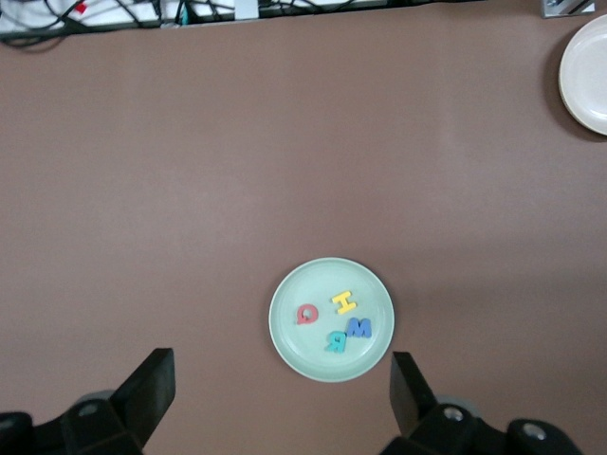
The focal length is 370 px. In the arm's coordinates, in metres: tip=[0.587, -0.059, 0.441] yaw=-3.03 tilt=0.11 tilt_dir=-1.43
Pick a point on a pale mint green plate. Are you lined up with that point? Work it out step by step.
Pale mint green plate: pixel (321, 279)
Where the gripper would land: (302, 275)
Gap right in the picture ≈ 0.030 m
Gap up in the picture ≈ -0.006 m
Picture right, in the arm's axes = (cos(yaw), sin(yaw)) = (cos(-3.03), sin(-3.03)) = (-0.994, -0.111)
Picture up, in the arm's axes = (-sin(yaw), cos(yaw)) = (0.111, -0.994)
Move = gap right × picture right + gap up × picture up = 0.030 × (-0.994, -0.111) + (-0.006) × (0.111, -0.994) = (-0.030, 0.003) m
Target = tip + move = (0.587, -0.059) + (-0.030, 0.003) = (0.557, -0.056) m
Distance to move = √((-0.030)² + 0.003²) = 0.030 m
Lined up (within 0.02 m)? 0.030 ≥ 0.02, so no
